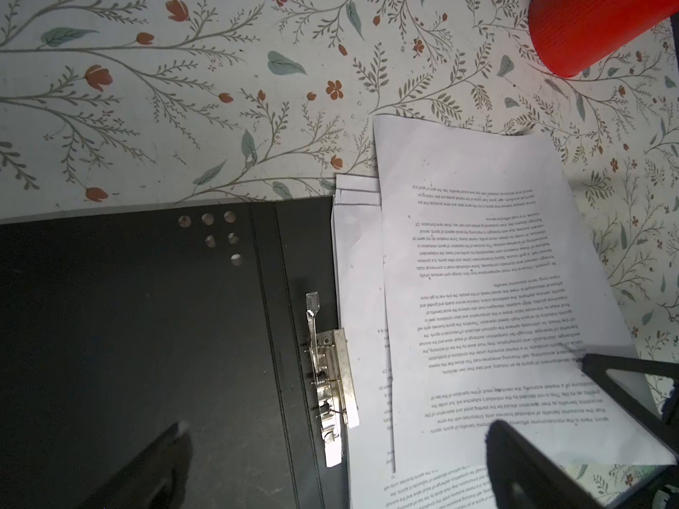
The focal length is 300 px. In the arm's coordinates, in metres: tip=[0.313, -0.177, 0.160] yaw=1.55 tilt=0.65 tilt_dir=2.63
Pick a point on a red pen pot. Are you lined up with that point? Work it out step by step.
Red pen pot: pixel (579, 30)
Spot straight below the gripper: (271, 359)
Offset right in the image ≈ 0.309 m
Offset up in the image ≈ 0.305 m
Image right, in the arm's axes = (cos(yaw), sin(yaw)) = (cos(1.55), sin(1.55)) = (0.021, 1.000)
Image up, in the arm's axes = (-sin(yaw), cos(yaw)) = (-1.000, 0.021)
Move = offset right · image right + offset up · image up = 0.309 · (0.021, 1.000) + 0.305 · (-1.000, 0.021) = (-0.299, 0.315) m
Goal = tip + move = (0.313, -0.177) + (-0.299, 0.315) = (0.014, 0.138) m
Distance to move = √((-0.299)² + 0.315²) = 0.434 m
Lined up (within 0.02 m)? 0.434 ≥ 0.02, so no
